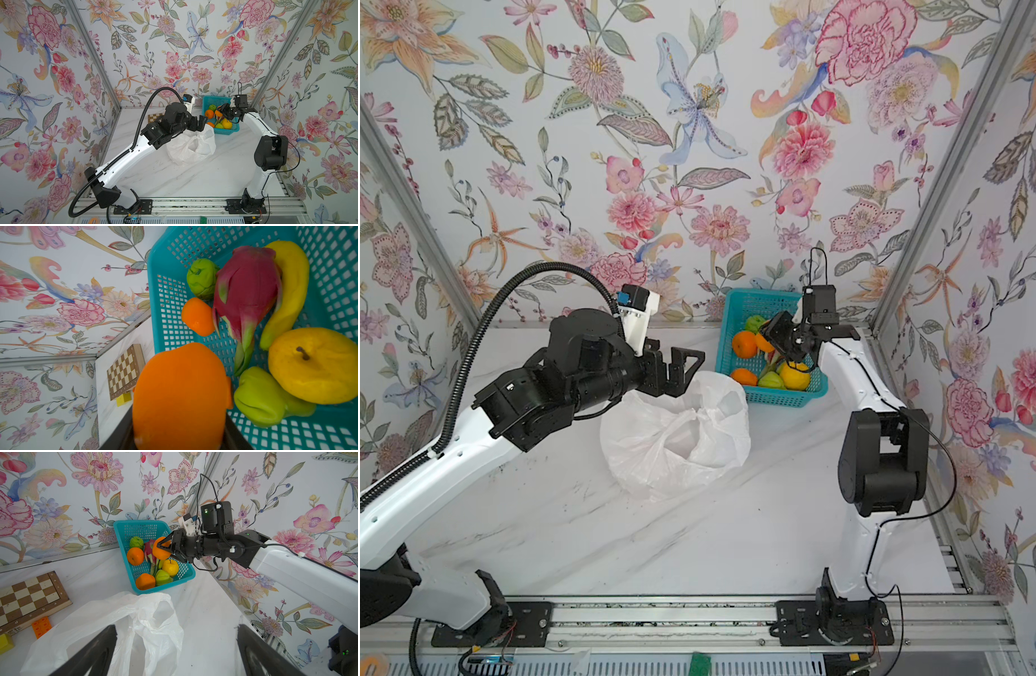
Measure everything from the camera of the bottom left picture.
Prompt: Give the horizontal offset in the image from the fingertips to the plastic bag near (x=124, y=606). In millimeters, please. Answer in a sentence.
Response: The sideways correction needed to align the end effector with the plastic bag near (x=124, y=606) is 116 mm left.

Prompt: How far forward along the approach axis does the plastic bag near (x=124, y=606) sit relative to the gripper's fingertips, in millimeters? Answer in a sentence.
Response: For the fingertips to be even with the plastic bag near (x=124, y=606), the arm must advance 152 mm.

